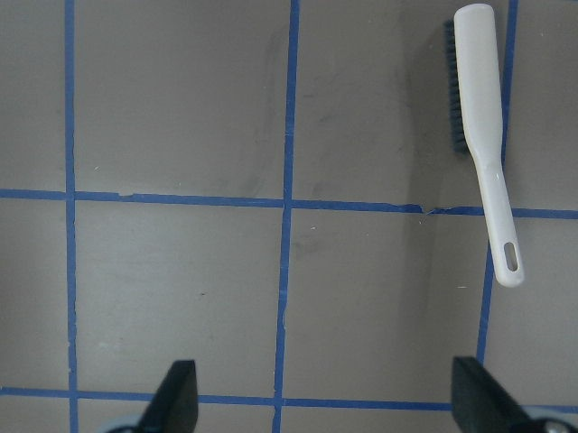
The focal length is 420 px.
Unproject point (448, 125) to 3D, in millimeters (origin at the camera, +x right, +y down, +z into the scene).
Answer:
(172, -98, 465)

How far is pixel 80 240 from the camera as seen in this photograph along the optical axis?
0.479m

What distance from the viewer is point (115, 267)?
0.483 meters

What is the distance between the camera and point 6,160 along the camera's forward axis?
0.466 m

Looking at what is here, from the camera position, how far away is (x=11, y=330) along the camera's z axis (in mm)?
491

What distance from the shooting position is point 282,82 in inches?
18.06

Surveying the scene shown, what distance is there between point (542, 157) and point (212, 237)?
15.15 inches

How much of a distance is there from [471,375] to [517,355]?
442mm

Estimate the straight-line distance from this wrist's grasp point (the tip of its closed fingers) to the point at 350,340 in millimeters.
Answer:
352

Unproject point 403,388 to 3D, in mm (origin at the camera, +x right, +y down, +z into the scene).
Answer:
(131, 211, 502)

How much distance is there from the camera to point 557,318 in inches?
19.44

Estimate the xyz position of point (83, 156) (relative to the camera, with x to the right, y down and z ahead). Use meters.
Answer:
(-0.236, -0.064, 0.467)

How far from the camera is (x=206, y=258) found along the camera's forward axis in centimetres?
48.2

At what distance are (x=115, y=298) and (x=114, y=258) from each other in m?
0.047

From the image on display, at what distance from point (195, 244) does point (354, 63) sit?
27.0cm

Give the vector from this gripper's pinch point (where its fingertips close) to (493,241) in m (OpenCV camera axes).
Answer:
(0.182, -0.033, 0.244)

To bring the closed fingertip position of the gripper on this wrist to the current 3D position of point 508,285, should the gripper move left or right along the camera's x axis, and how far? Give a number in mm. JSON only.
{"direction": "right", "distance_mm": 193}

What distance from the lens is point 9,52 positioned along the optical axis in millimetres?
451

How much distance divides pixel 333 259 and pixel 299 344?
4.33 inches

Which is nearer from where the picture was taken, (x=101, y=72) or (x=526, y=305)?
(x=101, y=72)

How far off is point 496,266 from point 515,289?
4.45 inches

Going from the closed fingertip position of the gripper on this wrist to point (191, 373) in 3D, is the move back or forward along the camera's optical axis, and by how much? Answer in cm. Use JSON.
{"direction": "back", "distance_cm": 2.3}

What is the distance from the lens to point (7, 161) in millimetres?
466
